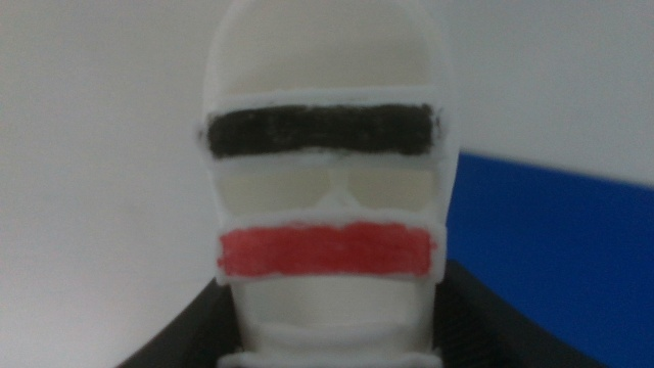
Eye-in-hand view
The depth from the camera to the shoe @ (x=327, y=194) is 3.2 in.
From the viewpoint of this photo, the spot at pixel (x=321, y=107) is 3.1 in away.
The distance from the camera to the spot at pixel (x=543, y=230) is 7.3 in.
